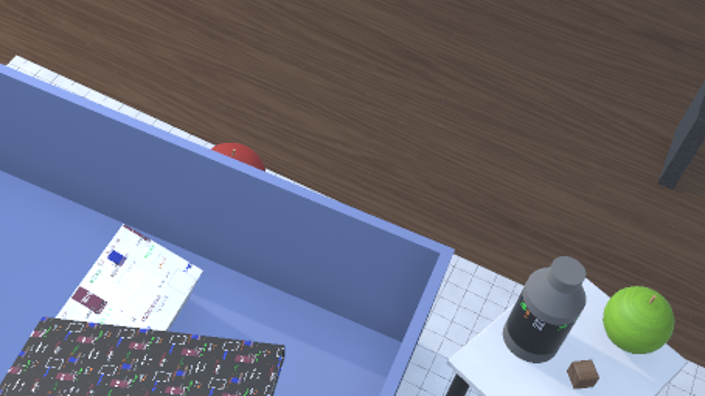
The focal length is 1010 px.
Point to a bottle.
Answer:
(545, 311)

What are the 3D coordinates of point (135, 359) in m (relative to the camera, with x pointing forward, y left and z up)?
(0.902, 0.195, -0.145)

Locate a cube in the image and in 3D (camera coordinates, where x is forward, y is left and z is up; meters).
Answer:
(583, 375), at (0.916, -0.205, -0.158)

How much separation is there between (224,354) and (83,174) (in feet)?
1.053

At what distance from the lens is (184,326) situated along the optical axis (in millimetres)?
1076

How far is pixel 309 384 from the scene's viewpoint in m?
1.057

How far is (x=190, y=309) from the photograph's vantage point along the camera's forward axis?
109.1 cm

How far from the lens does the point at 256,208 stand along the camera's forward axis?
104.1cm

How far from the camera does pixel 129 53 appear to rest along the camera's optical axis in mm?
2523

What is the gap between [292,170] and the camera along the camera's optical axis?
2.363 metres

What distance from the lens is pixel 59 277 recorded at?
42.91 inches

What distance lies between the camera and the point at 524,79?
2.695 m

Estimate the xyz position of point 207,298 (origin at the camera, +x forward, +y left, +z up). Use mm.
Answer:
(1104, 159, -111)
